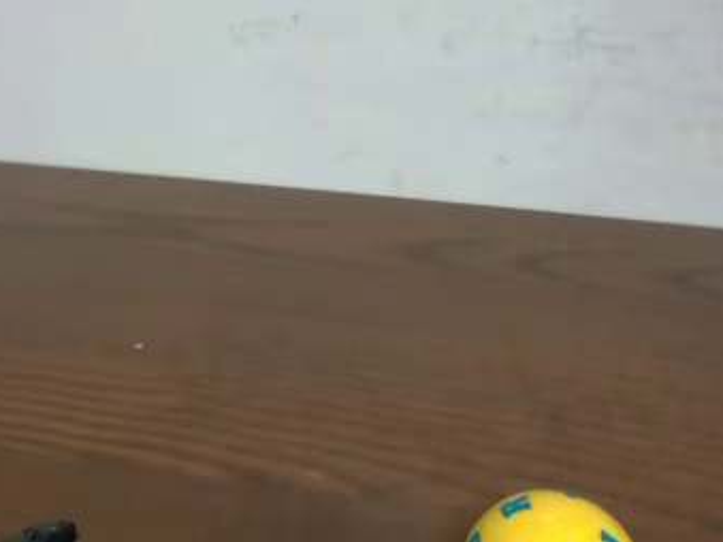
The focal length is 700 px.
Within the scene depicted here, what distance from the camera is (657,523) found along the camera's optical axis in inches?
12.01

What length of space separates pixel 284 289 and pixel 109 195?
21.4cm

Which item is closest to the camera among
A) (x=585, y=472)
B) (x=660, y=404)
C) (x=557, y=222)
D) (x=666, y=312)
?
(x=585, y=472)

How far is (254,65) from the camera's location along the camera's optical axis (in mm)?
570

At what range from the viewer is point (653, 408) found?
376 mm

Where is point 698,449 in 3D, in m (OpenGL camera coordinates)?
(0.177, -0.094, -0.348)

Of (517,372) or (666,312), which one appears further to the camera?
(666,312)

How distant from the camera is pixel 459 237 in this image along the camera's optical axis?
55.2 centimetres

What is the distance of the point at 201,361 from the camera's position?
1.321ft

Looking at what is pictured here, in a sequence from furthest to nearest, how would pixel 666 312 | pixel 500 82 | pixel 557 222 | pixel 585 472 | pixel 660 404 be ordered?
pixel 557 222
pixel 500 82
pixel 666 312
pixel 660 404
pixel 585 472

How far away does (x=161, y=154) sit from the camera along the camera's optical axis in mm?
623

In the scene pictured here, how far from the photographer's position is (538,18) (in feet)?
1.71

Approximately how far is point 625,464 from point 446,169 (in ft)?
1.04

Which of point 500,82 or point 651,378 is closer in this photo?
point 651,378

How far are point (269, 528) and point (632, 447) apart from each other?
189mm

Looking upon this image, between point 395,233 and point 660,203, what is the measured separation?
229mm

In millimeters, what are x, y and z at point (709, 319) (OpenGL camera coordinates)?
(238, -33, -458)

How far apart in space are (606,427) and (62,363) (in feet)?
1.00

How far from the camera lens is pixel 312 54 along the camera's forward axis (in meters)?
0.56

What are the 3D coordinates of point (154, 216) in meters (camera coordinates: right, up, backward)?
(-0.163, 0.042, -0.564)

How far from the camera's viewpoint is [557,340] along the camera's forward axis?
430mm

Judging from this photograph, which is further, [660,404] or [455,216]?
[455,216]

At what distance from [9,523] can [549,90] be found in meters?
0.46
